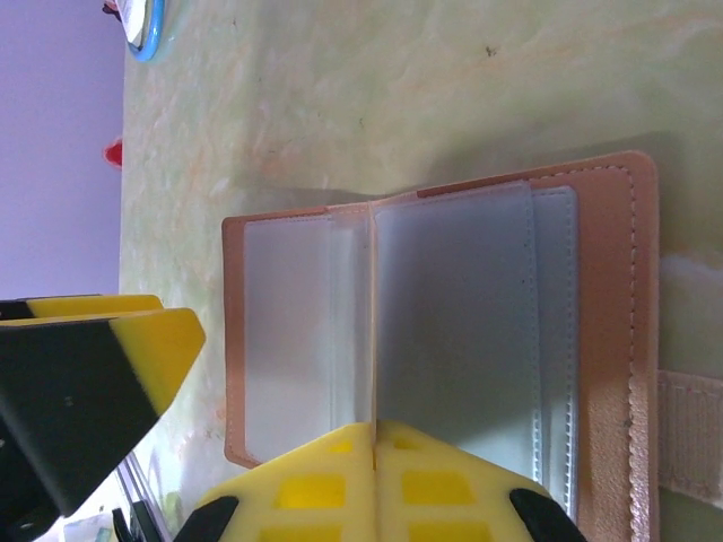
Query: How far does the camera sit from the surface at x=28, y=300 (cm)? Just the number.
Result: 20.8
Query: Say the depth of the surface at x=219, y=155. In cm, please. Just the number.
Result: 25.7
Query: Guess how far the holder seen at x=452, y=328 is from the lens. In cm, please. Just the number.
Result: 11.6
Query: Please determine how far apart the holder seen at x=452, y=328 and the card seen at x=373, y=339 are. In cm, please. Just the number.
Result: 3.3
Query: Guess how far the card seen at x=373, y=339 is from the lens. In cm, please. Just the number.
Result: 14.2
